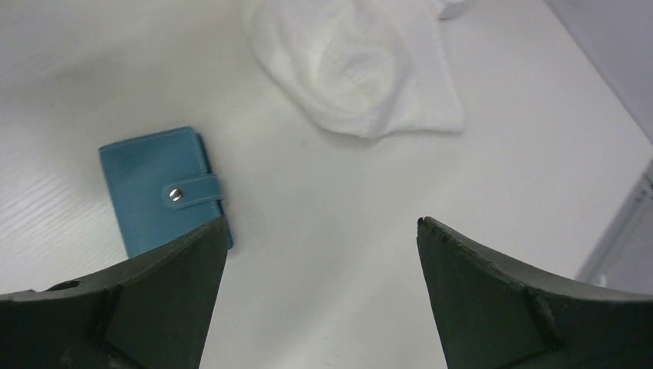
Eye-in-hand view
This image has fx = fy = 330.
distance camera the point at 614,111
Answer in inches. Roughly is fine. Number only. 18
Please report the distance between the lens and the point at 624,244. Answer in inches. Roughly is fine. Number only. 17
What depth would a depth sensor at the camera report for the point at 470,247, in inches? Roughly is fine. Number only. 4
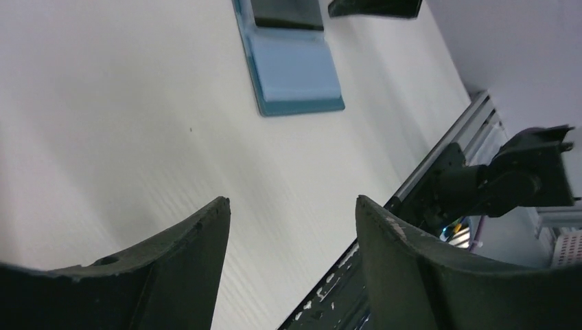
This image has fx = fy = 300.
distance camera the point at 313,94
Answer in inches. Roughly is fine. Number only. 12
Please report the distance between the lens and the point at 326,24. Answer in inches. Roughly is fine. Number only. 13
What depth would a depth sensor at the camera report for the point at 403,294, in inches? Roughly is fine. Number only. 3
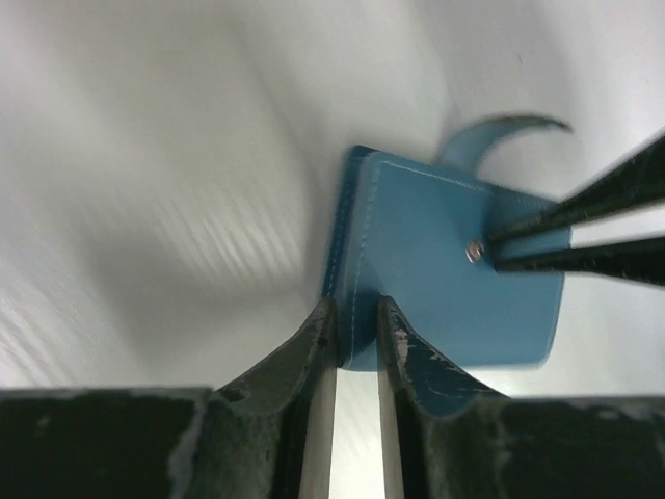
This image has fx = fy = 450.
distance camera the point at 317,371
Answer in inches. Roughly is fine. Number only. 3
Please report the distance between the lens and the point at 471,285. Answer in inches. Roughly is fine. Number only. 7
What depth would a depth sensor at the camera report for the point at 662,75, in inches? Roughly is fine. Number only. 10
